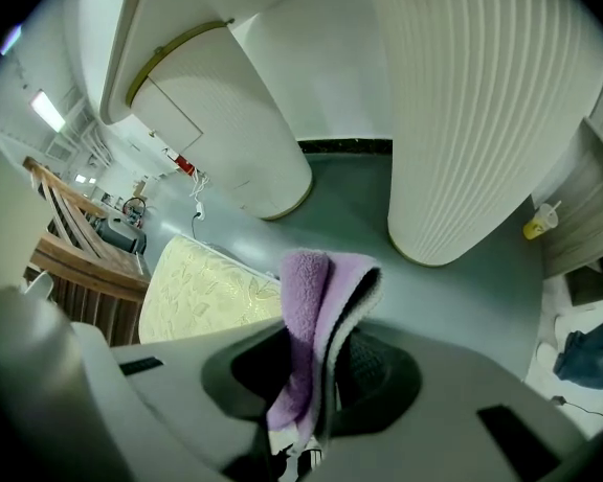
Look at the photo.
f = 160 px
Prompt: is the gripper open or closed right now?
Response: closed on the purple cloth

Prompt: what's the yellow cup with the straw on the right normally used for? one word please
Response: drinking

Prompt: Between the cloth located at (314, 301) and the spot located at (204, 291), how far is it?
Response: Roughly 0.143 m in a straight line.

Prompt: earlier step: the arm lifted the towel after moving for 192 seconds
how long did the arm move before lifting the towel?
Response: it moved for 192 seconds.

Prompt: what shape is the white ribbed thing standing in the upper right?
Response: it's a tall column with a rounded, curved front.

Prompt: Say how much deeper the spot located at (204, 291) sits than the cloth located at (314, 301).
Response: Approximately 0.080 m.

